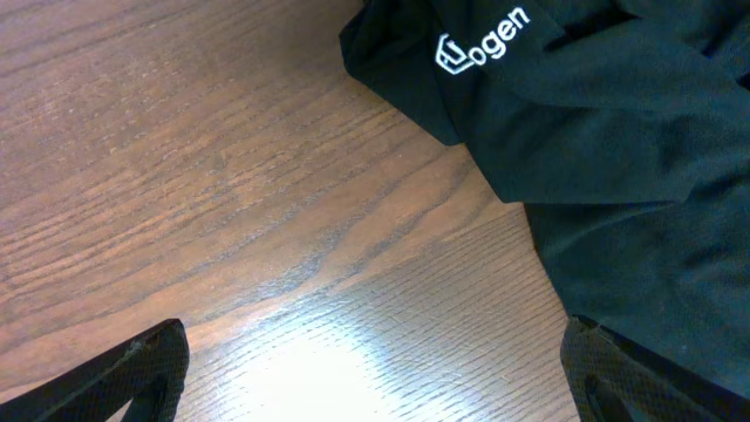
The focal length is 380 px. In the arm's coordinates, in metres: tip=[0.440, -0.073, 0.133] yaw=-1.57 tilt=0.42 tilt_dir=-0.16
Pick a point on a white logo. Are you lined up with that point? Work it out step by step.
White logo: pixel (454, 60)
Going straight down, the gripper lands at: (356, 263)
Gap right in the image ≈ 0.050 m
Gap up in the image ≈ 0.113 m
Image right, in the arm's axes = (cos(yaw), sin(yaw)) = (cos(-1.57), sin(-1.57)) = (0.001, -1.000)
Image up, in the arm's axes = (-sin(yaw), cos(yaw)) = (1.000, 0.001)
Move = gap right × image right + gap up × image up = 0.050 × (0.001, -1.000) + 0.113 × (1.000, 0.001) = (0.113, -0.050) m
Goal = tip + move = (0.440, -0.073) + (0.113, -0.050) = (0.553, -0.123) m
Length of the move = √(0.113² + (-0.050)²) = 0.124 m
Lined up (within 0.02 m)? 0.124 ≥ 0.02, so no
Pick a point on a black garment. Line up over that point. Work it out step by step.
Black garment: pixel (598, 118)
Going straight down, the gripper lands at: (356, 263)
Gap right in the image ≈ 0.131 m
Gap up in the image ≈ 0.084 m
Image right, in the arm's axes = (cos(yaw), sin(yaw)) = (cos(-1.57), sin(-1.57)) = (0.001, -1.000)
Image up, in the arm's axes = (-sin(yaw), cos(yaw)) = (1.000, 0.001)
Move = gap right × image right + gap up × image up = 0.131 × (0.001, -1.000) + 0.084 × (1.000, 0.001) = (0.084, -0.131) m
Goal = tip + move = (0.440, -0.073) + (0.084, -0.131) = (0.524, -0.204) m
Length of the move = √(0.084² + (-0.131)²) = 0.156 m
Lined up already (within 0.02 m)? 0.156 ≥ 0.02, so no
